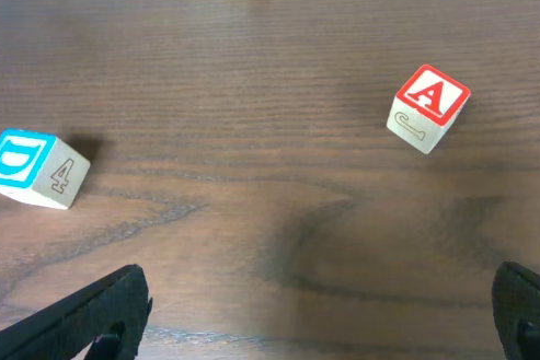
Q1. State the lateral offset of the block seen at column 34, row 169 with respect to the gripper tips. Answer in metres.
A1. 0.134 m left

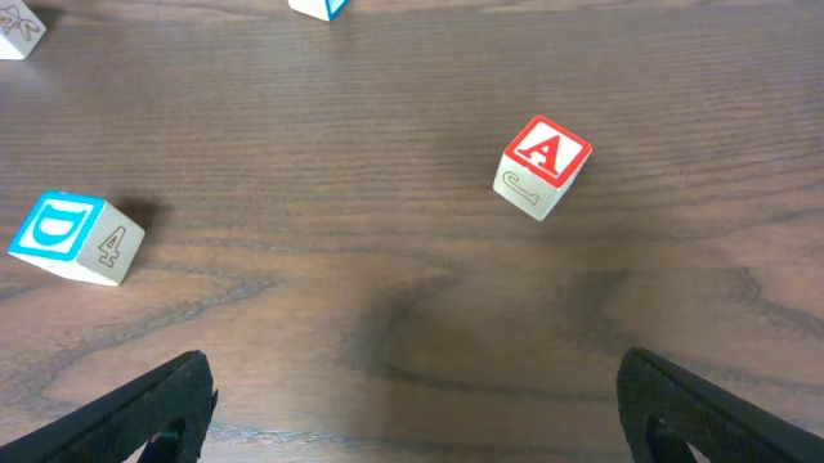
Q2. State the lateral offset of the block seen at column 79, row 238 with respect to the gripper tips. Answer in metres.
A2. 0.134 m left

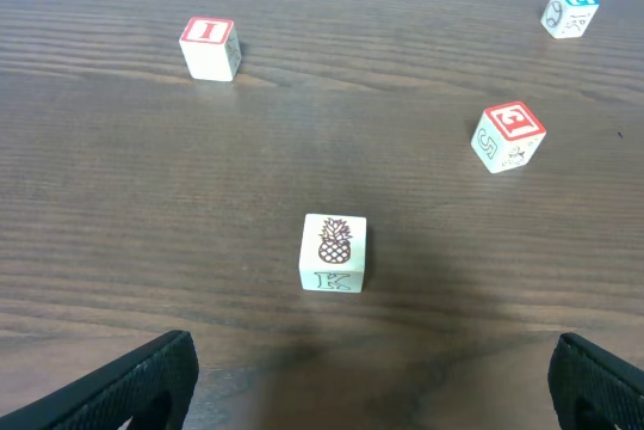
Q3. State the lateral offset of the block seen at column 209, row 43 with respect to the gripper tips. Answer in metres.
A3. 0.108 m left

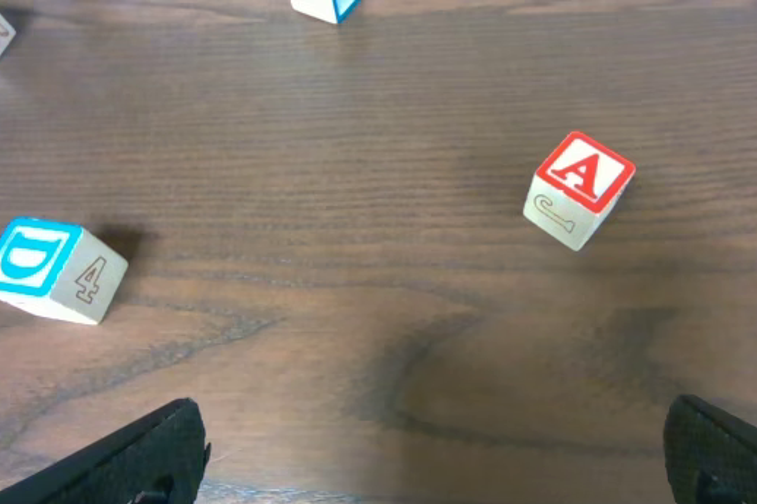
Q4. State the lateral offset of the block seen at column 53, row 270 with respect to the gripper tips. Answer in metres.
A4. 0.134 m left

